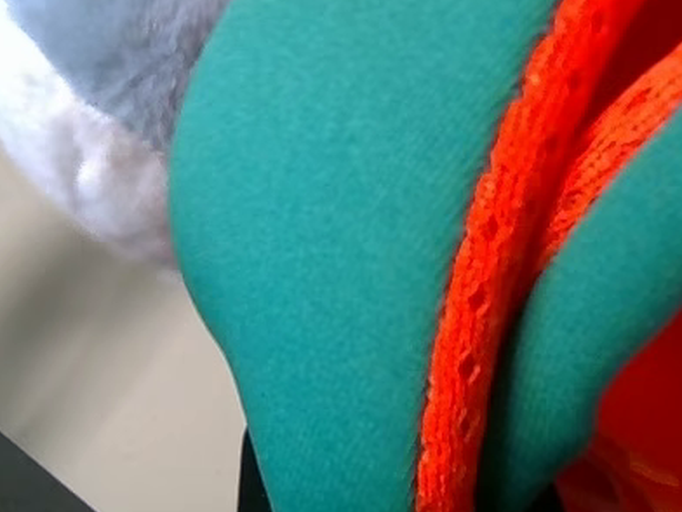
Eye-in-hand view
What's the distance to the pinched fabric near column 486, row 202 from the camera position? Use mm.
59 millimetres
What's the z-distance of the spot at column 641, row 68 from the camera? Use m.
0.061 metres
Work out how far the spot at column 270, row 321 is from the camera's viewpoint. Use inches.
2.7 inches
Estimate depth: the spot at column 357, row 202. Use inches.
2.5 inches
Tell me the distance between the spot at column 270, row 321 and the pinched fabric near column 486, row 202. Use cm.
2.4 centimetres
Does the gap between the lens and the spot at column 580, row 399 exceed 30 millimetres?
yes
